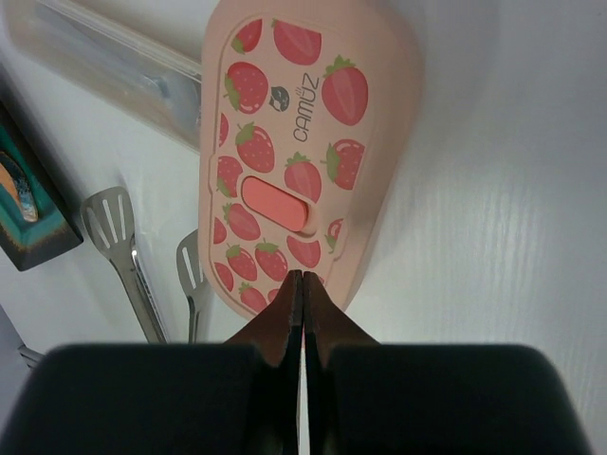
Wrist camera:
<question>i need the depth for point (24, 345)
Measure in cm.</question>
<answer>I'd say 71.2 cm.</answer>
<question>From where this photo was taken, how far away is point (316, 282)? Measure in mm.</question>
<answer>Estimated at 129 mm.</answer>
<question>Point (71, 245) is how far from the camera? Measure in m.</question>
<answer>I'd say 0.371 m.</answer>
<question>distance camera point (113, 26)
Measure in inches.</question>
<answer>I'd say 9.5 in.</answer>
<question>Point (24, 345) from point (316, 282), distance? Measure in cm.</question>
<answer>Around 82.9 cm, point to point.</answer>
